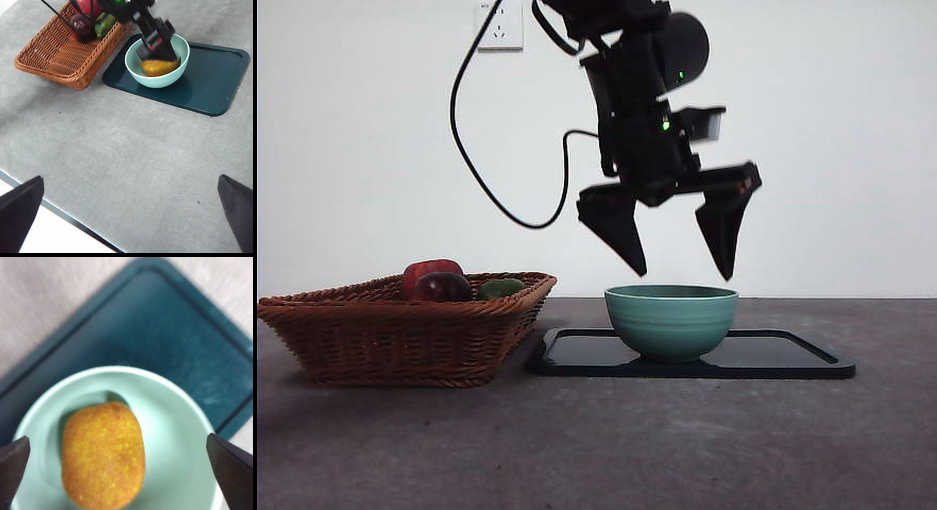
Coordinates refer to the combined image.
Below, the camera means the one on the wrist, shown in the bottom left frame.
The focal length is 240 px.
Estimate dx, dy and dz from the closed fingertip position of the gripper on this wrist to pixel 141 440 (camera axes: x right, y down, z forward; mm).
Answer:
(13, 9, 41)

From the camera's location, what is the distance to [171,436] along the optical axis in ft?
0.572

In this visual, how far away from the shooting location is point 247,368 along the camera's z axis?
8.18 inches

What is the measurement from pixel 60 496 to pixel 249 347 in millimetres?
190

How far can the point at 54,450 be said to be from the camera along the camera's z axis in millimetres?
173

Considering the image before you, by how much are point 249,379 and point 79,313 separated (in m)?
0.156

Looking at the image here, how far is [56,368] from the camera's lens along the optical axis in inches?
7.94

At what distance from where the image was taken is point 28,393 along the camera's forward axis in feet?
0.651

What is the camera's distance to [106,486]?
147 millimetres

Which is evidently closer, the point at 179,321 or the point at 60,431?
the point at 60,431

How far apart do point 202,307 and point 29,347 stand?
154mm

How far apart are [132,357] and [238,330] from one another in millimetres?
93

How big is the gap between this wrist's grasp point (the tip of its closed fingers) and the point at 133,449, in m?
0.035

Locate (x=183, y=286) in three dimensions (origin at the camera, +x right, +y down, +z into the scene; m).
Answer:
(0.050, -0.085, 0.212)

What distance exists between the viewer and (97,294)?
0.210 metres

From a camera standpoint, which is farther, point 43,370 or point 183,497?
point 43,370

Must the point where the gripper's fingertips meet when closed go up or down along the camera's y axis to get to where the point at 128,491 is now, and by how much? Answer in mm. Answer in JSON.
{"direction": "down", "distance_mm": 38}

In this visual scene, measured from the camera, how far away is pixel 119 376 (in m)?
0.158

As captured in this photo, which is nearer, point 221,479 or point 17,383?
point 221,479

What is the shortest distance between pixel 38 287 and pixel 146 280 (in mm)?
96

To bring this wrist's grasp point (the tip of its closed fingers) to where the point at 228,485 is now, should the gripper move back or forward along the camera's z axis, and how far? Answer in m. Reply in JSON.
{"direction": "back", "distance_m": 0.019}

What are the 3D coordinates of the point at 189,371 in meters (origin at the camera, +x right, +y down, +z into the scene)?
(0.054, -0.010, 0.206)

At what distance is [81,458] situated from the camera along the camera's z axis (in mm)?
146

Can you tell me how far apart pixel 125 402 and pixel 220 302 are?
0.127 m

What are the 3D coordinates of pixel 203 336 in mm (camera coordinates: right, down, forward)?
(66, -40, 210)

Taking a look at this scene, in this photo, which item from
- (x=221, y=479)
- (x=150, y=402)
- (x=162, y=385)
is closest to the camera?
(x=221, y=479)

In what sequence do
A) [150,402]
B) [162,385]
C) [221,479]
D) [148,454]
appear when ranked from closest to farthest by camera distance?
[221,479]
[162,385]
[150,402]
[148,454]
